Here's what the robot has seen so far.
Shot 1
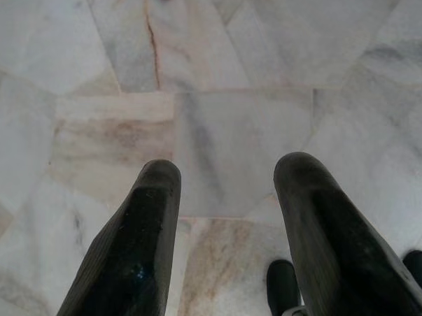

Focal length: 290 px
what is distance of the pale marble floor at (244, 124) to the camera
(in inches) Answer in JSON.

{"value_in": 27.3}

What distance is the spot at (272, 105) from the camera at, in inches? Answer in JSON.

{"value_in": 27.3}

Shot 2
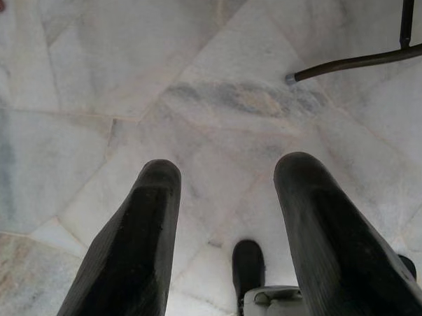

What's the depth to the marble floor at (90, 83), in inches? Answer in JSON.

{"value_in": 28.7}

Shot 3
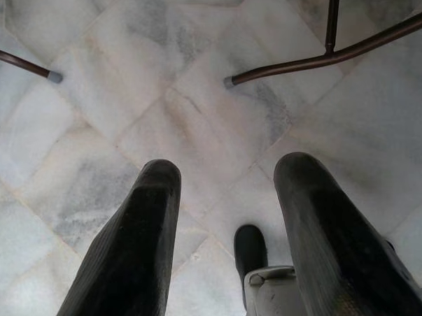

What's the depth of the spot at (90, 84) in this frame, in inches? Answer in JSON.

{"value_in": 28.2}

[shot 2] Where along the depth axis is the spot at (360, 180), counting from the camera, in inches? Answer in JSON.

{"value_in": 25.9}

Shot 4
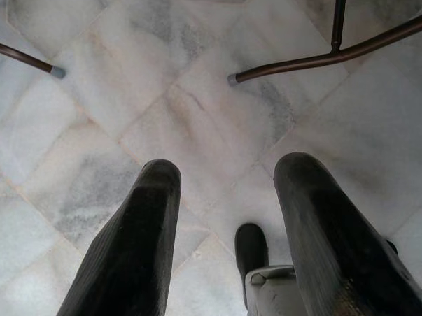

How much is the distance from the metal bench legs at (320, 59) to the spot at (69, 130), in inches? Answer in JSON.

{"value_in": 23.4}

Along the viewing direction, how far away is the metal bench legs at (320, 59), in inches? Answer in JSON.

{"value_in": 21.2}

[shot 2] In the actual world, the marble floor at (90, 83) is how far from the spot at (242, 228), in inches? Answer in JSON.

{"value_in": 20.8}

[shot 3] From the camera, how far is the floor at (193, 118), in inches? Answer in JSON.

{"value_in": 27.2}

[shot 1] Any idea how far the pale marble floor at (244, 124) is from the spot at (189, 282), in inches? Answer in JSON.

{"value_in": 15.4}

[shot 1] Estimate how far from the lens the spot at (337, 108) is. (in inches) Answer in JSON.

{"value_in": 26.5}

